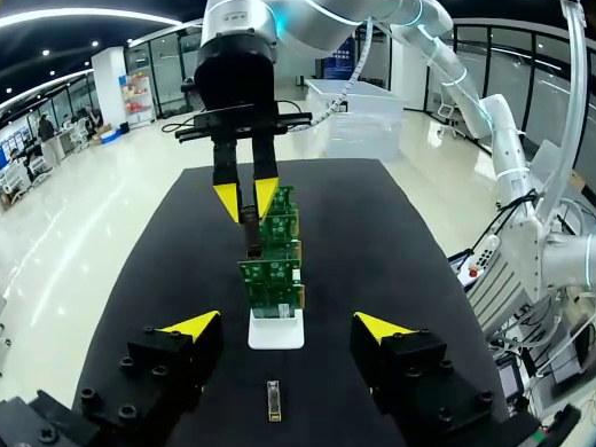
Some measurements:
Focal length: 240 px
From the viewpoint of this photo, the module located at (274, 400) is 24.6 centimeters away.
In the comparison between the point at (329, 321) and the point at (124, 182), the closer to the camera is the point at (329, 321).
Out of the point at (172, 212) and the point at (102, 251), the one further from the camera is the point at (102, 251).
The distance between the camera and the point at (323, 99) comes out to 218.7 centimeters.
The point at (371, 108) is more remote from the camera than the point at (345, 408) by 192.4 centimeters.
